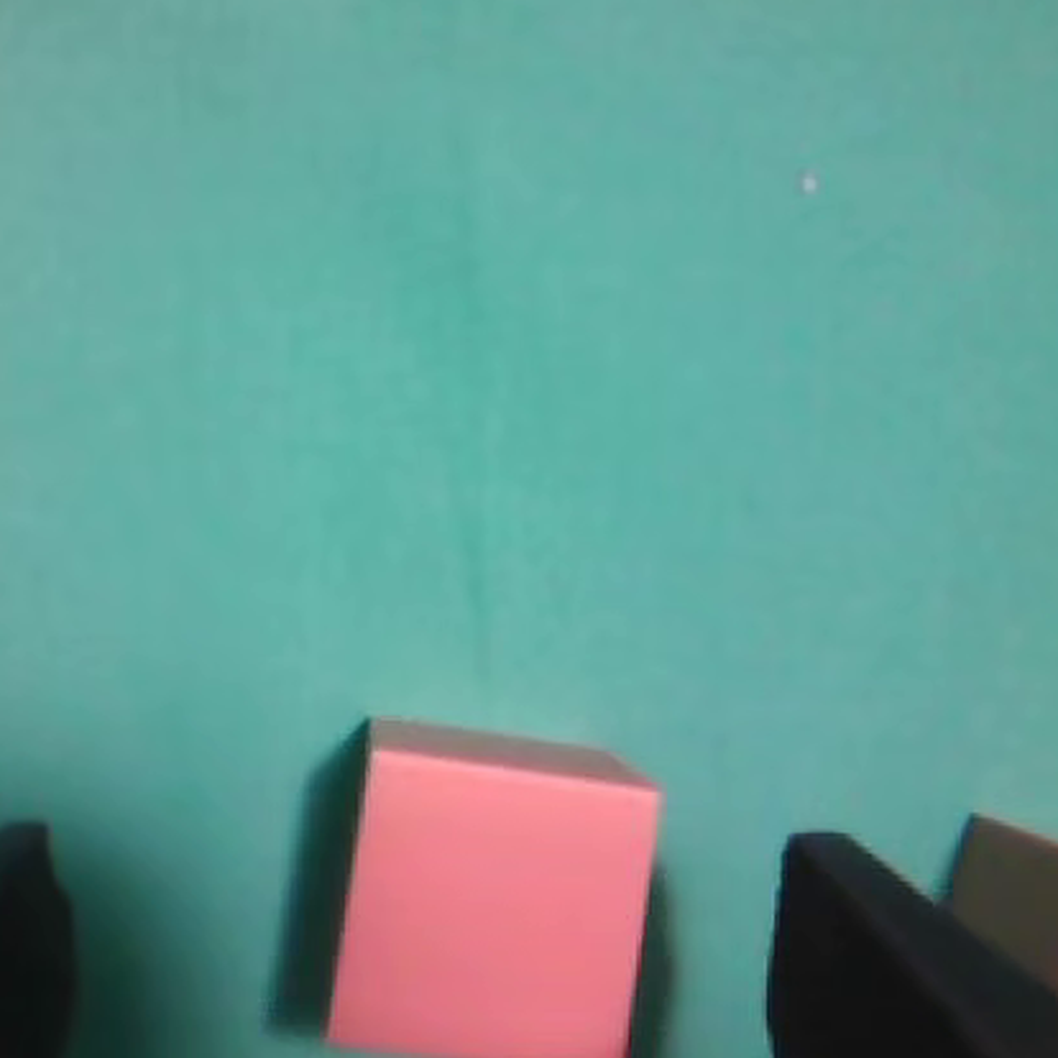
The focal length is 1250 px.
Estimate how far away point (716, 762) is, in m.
0.157
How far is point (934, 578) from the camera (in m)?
0.159
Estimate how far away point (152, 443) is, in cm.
15.4
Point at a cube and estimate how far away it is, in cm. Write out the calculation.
Position in the image: (504, 849)
Opposite edges: (350, 880), (641, 922)
Size in pixels = √((641 − 350)² + (922 − 880)²) = 294 px
Physical size ≈ 3.0 cm
Distance = focal length × physical size / size in pixels = 1250 × 3.0 / 294 = 12.8 cm
